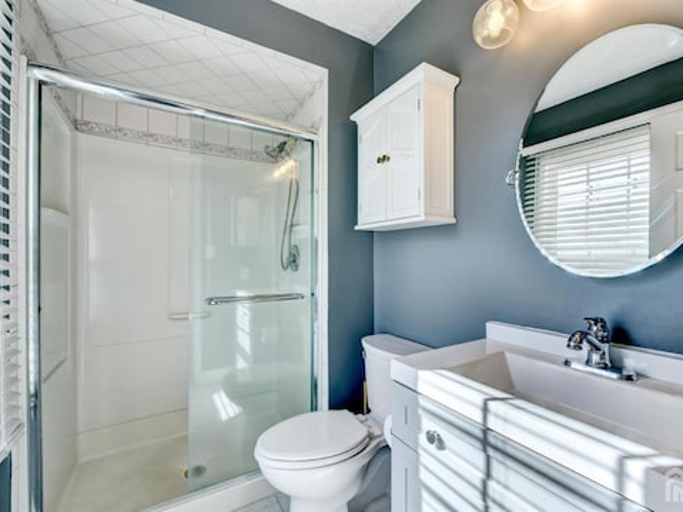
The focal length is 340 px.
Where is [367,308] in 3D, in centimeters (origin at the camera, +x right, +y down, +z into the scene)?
(16, 31, 201)

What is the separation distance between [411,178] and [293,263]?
88 cm

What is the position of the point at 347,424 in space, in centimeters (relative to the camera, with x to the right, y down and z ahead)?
(3, 77, 155)

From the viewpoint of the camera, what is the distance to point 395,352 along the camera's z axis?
5.17ft

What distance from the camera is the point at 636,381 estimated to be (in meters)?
0.85

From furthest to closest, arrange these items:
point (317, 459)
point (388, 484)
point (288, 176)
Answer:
1. point (288, 176)
2. point (388, 484)
3. point (317, 459)

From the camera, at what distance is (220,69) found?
1877mm

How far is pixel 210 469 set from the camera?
173 centimetres

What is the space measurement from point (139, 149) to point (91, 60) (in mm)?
591

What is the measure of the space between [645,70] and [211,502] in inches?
92.4

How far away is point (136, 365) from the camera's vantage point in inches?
91.0

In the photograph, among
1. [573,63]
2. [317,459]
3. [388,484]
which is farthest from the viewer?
[388,484]

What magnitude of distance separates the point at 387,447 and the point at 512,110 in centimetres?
150

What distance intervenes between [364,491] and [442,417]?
102cm

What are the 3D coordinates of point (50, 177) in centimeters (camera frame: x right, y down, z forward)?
(-138, -37, 170)

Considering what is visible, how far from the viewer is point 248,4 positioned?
5.53ft

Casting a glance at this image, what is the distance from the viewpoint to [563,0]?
1.07m

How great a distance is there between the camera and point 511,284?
1235mm

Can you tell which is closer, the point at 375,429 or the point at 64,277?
the point at 375,429

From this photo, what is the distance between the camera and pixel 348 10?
5.75 ft

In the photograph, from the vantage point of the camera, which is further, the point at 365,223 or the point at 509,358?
the point at 365,223

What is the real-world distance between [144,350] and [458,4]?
266cm

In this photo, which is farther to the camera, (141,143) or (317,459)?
(141,143)
